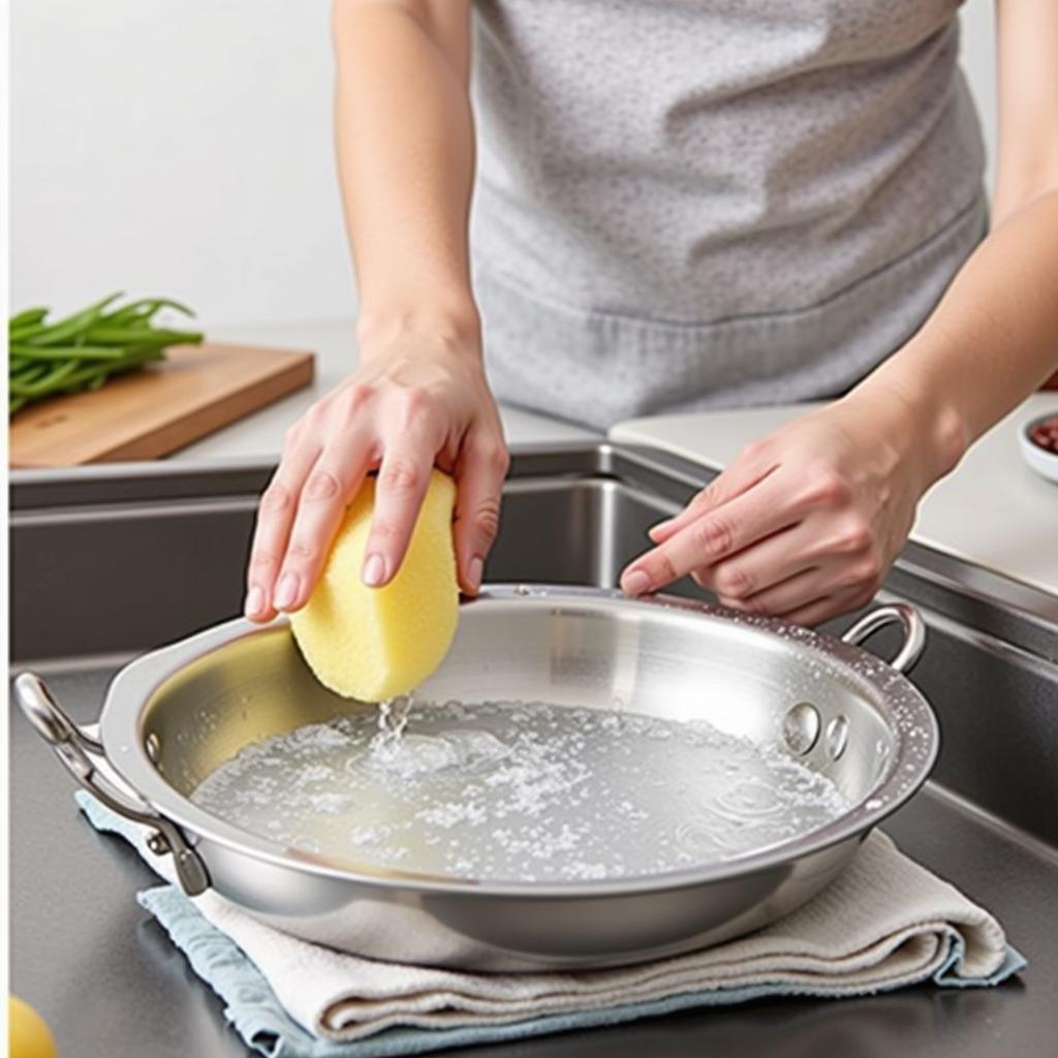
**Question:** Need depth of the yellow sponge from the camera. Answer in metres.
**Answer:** 1.36

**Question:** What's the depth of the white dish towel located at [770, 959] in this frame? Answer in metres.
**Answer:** 1.26

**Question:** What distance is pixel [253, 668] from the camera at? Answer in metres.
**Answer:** 1.43

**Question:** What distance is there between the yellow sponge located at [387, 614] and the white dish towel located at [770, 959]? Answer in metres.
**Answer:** 0.23

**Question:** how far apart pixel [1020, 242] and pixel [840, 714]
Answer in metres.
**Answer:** 0.34

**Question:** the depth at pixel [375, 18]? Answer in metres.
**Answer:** 1.75

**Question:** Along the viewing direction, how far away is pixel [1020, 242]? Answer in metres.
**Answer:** 1.62

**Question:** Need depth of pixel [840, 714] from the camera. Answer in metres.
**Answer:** 1.39

